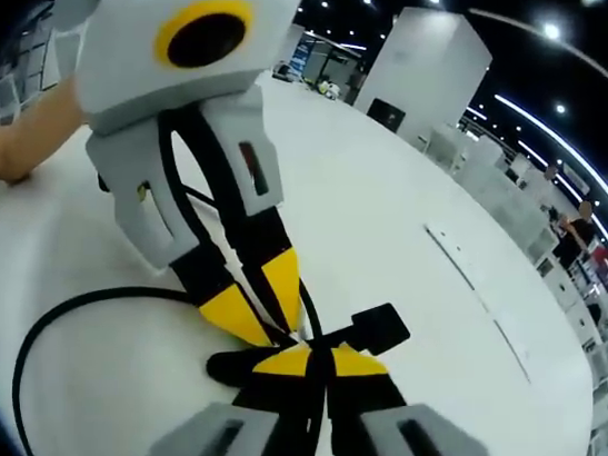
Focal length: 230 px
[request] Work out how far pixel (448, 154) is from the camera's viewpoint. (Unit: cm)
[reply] 211.4 centimetres.
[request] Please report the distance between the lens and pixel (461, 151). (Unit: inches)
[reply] 77.7 inches.
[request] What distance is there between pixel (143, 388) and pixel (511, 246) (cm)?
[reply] 85.7 centimetres.
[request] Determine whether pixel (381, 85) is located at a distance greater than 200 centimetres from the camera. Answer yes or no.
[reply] Yes.
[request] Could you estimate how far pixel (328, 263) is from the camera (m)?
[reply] 0.190 metres.
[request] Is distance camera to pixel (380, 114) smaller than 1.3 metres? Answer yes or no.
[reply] No.
